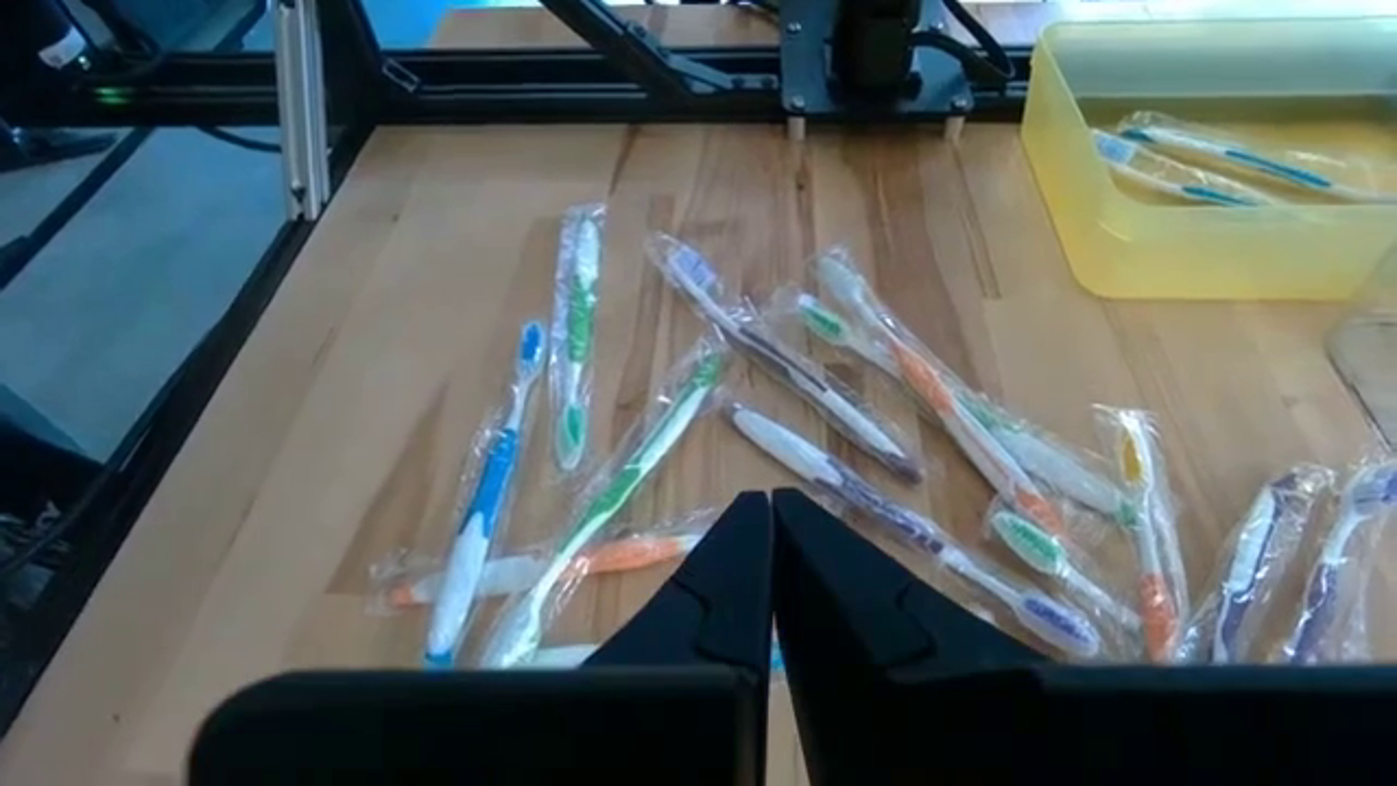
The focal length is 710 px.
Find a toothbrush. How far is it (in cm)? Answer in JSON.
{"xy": [1055, 621], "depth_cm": 26.4}
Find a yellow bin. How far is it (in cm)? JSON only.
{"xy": [1288, 79], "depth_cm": 45.9}
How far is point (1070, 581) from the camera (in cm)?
27.7
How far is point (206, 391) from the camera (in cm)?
35.7
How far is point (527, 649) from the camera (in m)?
0.261
